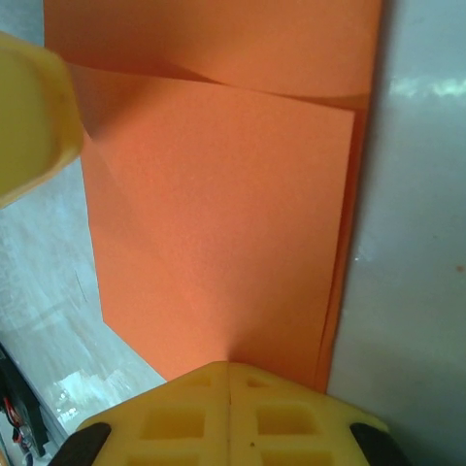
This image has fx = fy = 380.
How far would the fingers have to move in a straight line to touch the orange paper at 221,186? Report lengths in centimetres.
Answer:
I estimate 4.9 cm.
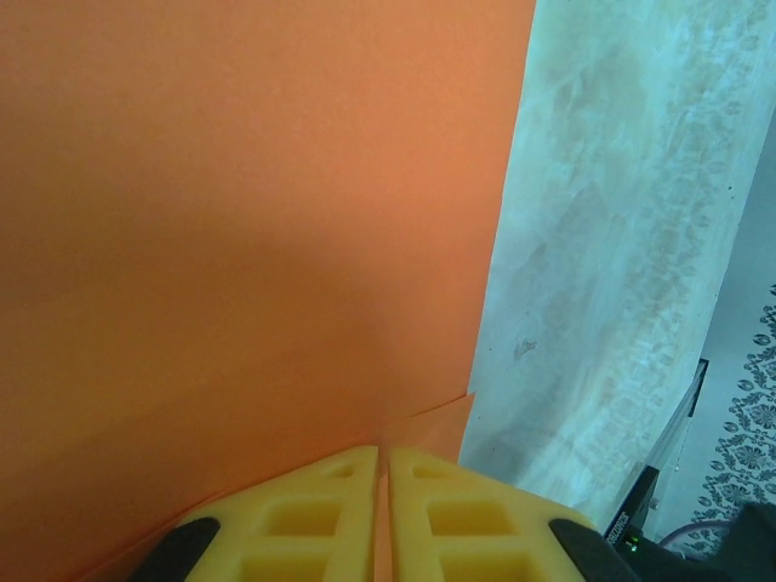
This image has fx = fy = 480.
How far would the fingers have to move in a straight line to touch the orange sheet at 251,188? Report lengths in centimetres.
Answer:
I estimate 6.1 cm.
